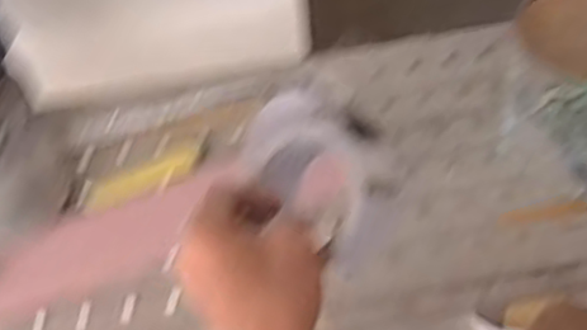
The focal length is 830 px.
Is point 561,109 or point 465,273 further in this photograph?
point 465,273

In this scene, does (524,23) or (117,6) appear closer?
(524,23)

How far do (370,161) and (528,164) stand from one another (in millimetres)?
485

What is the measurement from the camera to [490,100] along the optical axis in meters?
1.07

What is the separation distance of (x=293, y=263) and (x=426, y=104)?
618 millimetres

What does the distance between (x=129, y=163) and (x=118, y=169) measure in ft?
0.06

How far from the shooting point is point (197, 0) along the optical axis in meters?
1.24

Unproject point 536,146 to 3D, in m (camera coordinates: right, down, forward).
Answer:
(0.294, -0.022, 1.005)

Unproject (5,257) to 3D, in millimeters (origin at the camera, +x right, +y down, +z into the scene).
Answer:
(-343, 110, 999)

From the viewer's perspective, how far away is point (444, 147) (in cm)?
107.1

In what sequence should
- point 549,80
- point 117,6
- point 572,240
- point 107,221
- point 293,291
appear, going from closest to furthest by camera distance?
point 293,291
point 549,80
point 572,240
point 107,221
point 117,6

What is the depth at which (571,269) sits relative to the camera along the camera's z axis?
2.980 feet

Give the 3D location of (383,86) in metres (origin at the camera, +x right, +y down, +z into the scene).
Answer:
(0.120, -0.104, 1.112)

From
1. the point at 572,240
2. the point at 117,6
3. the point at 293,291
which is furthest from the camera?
the point at 117,6

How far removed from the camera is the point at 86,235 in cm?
104.4

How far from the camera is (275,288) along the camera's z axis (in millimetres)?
504

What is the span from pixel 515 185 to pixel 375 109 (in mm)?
213

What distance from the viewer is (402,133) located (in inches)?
42.81

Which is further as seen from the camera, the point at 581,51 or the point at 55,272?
the point at 55,272

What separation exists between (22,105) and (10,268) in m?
0.21

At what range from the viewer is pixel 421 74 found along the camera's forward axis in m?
1.12

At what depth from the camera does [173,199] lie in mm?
1073

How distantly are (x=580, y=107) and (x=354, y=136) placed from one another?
1.223ft
